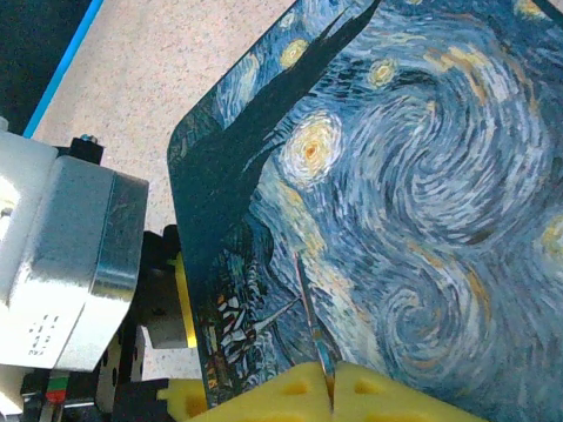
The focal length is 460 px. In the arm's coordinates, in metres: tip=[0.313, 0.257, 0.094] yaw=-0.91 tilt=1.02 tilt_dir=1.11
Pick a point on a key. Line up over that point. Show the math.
Key: at (307, 303)
Going straight down, the gripper lands at: (354, 391)
Offset right in the picture ≈ -0.013 m
Offset up in the picture ≈ 0.021 m
Picture right, in the arm's axes = (cos(yaw), sin(yaw)) = (cos(-0.91), sin(-0.91)) = (0.614, -0.790)
Picture up, in the arm's axes = (-sin(yaw), cos(yaw)) = (0.790, 0.614)
Move = offset right × picture right + offset up × picture up = -0.013 × (0.614, -0.790) + 0.021 × (0.790, 0.614) = (0.009, 0.023) m
Target = tip + move = (0.313, 0.257) + (0.009, 0.023) = (0.322, 0.280) m
Length of the move = √(0.009² + 0.023²) = 0.025 m
Lined up before the move (within 0.02 m)? 0.025 ≥ 0.02, so no
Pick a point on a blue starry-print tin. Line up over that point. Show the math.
Blue starry-print tin: at (454, 167)
Going straight down, the gripper lands at: (354, 391)
Offset right in the picture ≈ 0.029 m
Offset up in the picture ≈ 0.044 m
Picture right, in the arm's axes = (cos(yaw), sin(yaw)) = (cos(-0.91), sin(-0.91)) = (0.614, -0.790)
Picture up, in the arm's axes = (-sin(yaw), cos(yaw)) = (0.790, 0.614)
Move = offset right × picture right + offset up × picture up = 0.029 × (0.614, -0.790) + 0.044 × (0.790, 0.614) = (0.053, 0.004) m
Target = tip + move = (0.313, 0.257) + (0.053, 0.004) = (0.366, 0.261) m
Length of the move = √(0.053² + 0.004²) = 0.053 m
Lined up before the move (within 0.02 m)? 0.053 ≥ 0.02, so no
